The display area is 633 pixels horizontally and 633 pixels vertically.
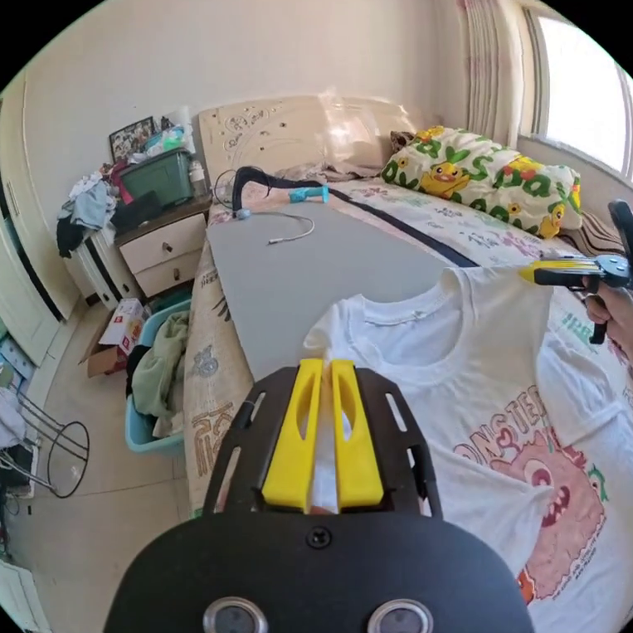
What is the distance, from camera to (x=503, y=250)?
601mm

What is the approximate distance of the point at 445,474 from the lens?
18.1cm

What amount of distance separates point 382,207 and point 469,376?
846 mm

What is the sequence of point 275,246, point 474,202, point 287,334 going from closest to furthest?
1. point 287,334
2. point 275,246
3. point 474,202

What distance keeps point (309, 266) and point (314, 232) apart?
0.739 ft

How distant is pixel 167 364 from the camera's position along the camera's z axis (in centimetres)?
54.1

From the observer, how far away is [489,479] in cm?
16.6

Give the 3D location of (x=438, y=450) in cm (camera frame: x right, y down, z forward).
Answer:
(13.1, 13.8, 19.9)

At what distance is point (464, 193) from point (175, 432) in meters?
1.537

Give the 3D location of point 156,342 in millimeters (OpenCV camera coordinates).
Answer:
(-500, 63, 628)

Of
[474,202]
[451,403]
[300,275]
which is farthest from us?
[474,202]

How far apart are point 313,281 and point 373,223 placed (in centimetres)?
41.1

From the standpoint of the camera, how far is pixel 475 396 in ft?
0.832

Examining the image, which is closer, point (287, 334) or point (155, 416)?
point (287, 334)

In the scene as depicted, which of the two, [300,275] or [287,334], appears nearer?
[287,334]

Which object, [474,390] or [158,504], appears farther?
[158,504]

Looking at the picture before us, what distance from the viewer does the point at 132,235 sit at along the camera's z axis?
3.563 feet

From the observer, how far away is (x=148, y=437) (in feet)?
1.680

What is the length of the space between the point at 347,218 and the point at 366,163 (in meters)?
1.406

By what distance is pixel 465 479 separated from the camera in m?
0.173

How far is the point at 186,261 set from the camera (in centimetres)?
128.5

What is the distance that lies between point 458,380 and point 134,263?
1618mm

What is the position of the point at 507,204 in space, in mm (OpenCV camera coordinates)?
(902, -584, 838)
